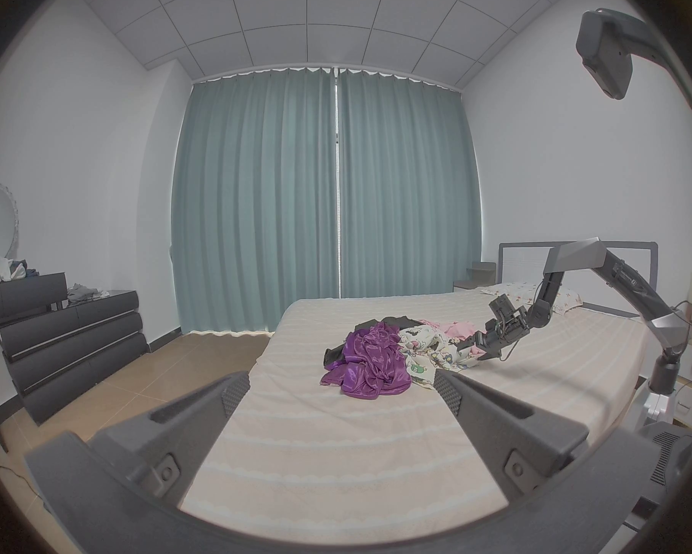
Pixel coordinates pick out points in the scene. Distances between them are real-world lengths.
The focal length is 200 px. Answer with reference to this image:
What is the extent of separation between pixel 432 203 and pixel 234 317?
230.7cm

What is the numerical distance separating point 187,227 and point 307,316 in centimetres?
156.8

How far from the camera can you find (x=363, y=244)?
181.4cm

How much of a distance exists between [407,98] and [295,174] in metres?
1.595

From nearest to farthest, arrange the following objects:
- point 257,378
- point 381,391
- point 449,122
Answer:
1. point 381,391
2. point 257,378
3. point 449,122

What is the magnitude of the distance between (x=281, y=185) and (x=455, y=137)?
6.626ft

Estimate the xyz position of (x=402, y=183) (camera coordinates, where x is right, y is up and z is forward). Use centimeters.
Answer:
(55.6, 92.2, 180.1)

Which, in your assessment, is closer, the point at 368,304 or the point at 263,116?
the point at 368,304

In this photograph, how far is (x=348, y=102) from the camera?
1626mm

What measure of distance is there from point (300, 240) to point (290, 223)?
0.178 metres

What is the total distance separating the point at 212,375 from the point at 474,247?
2.725 m

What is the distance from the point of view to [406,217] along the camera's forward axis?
184.8 centimetres

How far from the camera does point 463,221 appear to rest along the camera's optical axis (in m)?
1.950

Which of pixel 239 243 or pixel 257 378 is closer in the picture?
pixel 257 378

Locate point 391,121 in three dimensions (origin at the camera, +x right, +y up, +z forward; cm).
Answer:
(48.6, 162.6, 171.2)

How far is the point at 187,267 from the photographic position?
160.9 cm

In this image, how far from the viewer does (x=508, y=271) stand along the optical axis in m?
1.587

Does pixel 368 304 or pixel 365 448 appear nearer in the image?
pixel 365 448

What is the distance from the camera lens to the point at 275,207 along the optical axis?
168.5 cm

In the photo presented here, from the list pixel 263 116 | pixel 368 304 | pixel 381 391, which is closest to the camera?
pixel 381 391

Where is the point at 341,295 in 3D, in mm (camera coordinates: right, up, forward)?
(-39, -176, 1834)

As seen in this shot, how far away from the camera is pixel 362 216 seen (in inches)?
70.18

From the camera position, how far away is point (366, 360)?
1.689ft
